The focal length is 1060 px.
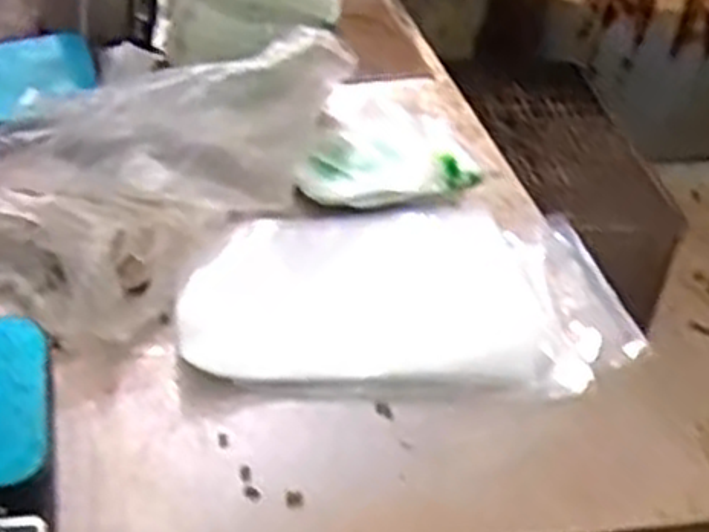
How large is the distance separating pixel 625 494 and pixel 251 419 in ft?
0.78

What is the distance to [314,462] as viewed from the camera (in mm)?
683

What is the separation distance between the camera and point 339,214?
3.017 feet

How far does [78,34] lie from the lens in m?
1.10

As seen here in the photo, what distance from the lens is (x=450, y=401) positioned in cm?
73.6

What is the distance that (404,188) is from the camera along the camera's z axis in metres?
0.93

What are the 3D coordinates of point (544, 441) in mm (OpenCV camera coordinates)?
(127, 118, 741)

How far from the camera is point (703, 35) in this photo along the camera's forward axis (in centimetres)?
176.6

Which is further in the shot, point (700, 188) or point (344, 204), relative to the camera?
point (700, 188)

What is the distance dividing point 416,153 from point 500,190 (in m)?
0.08

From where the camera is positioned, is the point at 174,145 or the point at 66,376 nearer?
the point at 66,376

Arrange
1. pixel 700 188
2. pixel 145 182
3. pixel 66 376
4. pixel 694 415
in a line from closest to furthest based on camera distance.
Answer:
pixel 66 376
pixel 145 182
pixel 694 415
pixel 700 188

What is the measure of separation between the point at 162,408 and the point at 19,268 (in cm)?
19.6

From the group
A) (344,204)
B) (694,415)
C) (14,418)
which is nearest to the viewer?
(14,418)

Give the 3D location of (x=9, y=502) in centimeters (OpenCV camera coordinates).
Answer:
(-19.0, 13.1, 57.7)

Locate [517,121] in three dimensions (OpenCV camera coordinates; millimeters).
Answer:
(235, -212, 1583)

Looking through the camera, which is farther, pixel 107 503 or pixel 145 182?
pixel 145 182

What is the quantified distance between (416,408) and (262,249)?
0.651 ft

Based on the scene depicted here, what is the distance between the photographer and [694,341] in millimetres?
1561

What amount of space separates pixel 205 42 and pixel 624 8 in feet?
2.69

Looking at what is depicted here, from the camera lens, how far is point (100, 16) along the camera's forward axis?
3.658 feet

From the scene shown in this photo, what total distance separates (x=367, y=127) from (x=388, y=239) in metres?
0.15

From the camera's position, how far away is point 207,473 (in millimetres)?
662
